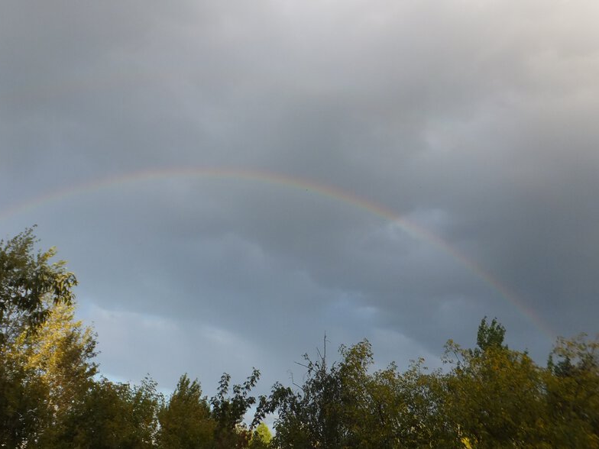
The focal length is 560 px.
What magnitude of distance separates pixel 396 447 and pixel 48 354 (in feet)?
92.5

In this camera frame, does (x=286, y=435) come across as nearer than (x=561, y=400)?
No

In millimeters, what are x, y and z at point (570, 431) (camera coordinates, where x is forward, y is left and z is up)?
(13296, -6359, -4855)

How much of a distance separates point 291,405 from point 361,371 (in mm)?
4635

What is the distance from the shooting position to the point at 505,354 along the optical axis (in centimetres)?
1934

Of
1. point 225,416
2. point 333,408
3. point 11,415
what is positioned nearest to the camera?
point 11,415

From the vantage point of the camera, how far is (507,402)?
16658mm

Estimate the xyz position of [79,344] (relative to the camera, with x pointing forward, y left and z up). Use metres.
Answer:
(49.28, 19.63, -10.71)

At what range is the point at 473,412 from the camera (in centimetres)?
1785

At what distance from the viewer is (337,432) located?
27.1m

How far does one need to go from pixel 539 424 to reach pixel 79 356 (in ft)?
143

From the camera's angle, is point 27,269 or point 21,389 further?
point 21,389

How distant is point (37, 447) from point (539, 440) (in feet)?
58.1

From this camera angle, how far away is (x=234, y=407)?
32.8m

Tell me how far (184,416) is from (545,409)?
2166 cm

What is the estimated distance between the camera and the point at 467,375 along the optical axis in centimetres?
2071

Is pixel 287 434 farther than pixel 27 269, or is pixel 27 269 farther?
pixel 287 434

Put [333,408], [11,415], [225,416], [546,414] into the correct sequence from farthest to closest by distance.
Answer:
[225,416]
[333,408]
[11,415]
[546,414]

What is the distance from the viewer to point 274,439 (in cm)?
2927

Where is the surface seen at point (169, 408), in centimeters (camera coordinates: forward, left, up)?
(3257, 760, -1081)

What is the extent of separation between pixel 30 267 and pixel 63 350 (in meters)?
28.5

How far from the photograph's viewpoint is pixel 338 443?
26.7 m

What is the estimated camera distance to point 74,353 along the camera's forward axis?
157ft
